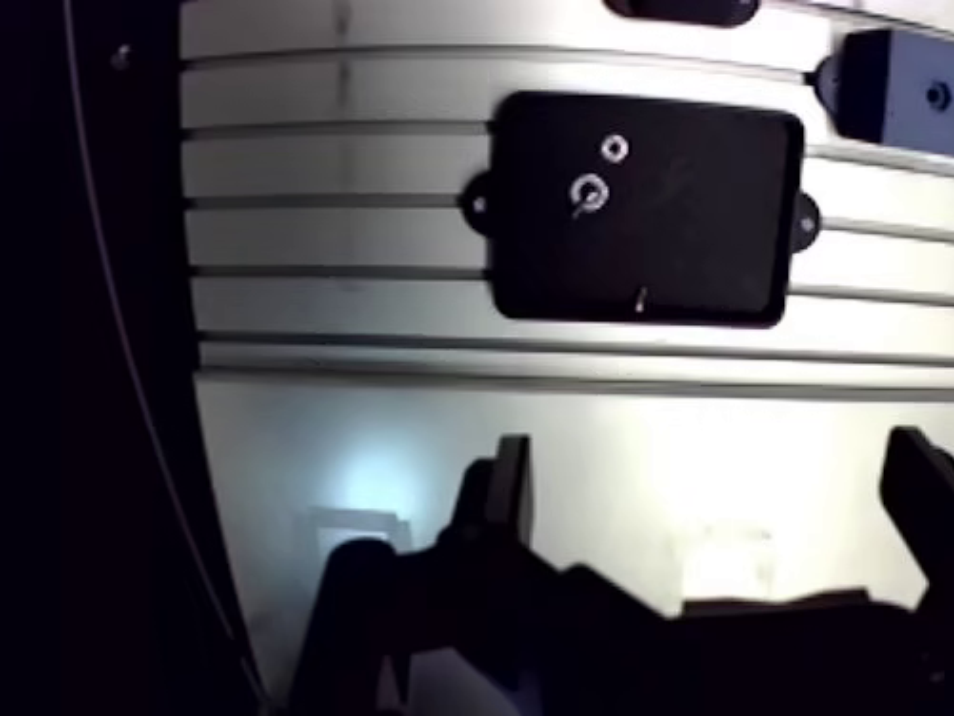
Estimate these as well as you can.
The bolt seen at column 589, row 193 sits 467 millimeters from the camera.
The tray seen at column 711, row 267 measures 149 millimeters across.
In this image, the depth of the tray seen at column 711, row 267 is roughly 491 millimeters.
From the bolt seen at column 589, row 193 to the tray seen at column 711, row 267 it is 98 millimeters.
